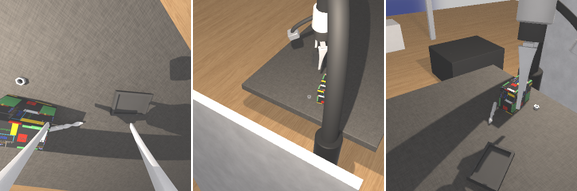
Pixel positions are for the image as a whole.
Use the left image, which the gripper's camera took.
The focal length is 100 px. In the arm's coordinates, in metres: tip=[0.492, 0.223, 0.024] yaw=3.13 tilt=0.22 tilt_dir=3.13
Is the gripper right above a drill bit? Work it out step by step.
Drill bit: at (65, 126)
Where the gripper would land: (83, 95)
Offset right in the picture ≈ -0.046 m
Offset up in the picture ≈ -0.073 m
Picture right, in the arm's axes = (cos(yaw), sin(yaw)) = (cos(3.13), sin(3.13)) = (-1.000, 0.012)
Picture up, in the arm's axes = (-sin(yaw), cos(yaw)) = (-0.012, -1.000)
Move = offset right × picture right + offset up × picture up = -0.046 × (-1.000, 0.012) + (-0.073) × (-0.012, -1.000) = (0.047, 0.072) m
Goal = tip + move = (0.492, 0.223) + (0.047, 0.072) = (0.539, 0.295) m
Distance to move = √(0.047² + 0.072²) = 0.086 m
Lined up (within 0.02 m)? 0.086 ≥ 0.02, so no
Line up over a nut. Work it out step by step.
Nut: at (18, 81)
Where the gripper would land: (83, 95)
Offset right in the picture ≈ -0.116 m
Offset up in the picture ≈ 0.037 m
Picture right, in the arm's axes = (cos(yaw), sin(yaw)) = (cos(3.13), sin(3.13)) = (-1.000, 0.012)
Picture up, in the arm's axes = (-sin(yaw), cos(yaw)) = (-0.012, -1.000)
Move = offset right × picture right + offset up × picture up = -0.116 × (-1.000, 0.012) + 0.037 × (-0.012, -1.000) = (0.116, -0.038) m
Goal = tip + move = (0.492, 0.223) + (0.116, -0.038) = (0.608, 0.185) m
Distance to move = √(0.116² + (-0.038)²) = 0.122 m
Lined up before the move (within 0.02 m)? 0.122 ≥ 0.02, so no
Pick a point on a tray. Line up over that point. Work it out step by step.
Tray: at (130, 103)
Where the gripper would land: (83, 95)
Offset right in the picture ≈ 0.118 m
Offset up in the picture ≈ -0.031 m
Picture right, in the arm's axes = (cos(yaw), sin(yaw)) = (cos(3.13), sin(3.13)) = (-1.000, 0.012)
Picture up, in the arm's axes = (-sin(yaw), cos(yaw)) = (-0.012, -1.000)
Move = offset right × picture right + offset up × picture up = 0.118 × (-1.000, 0.012) + (-0.031) × (-0.012, -1.000) = (-0.118, 0.032) m
Goal = tip + move = (0.492, 0.223) + (-0.118, 0.032) = (0.374, 0.255) m
Distance to move = √((-0.118)² + 0.032²) = 0.122 m
Lined up before the move (within 0.02 m)? 0.122 ≥ 0.02, so no
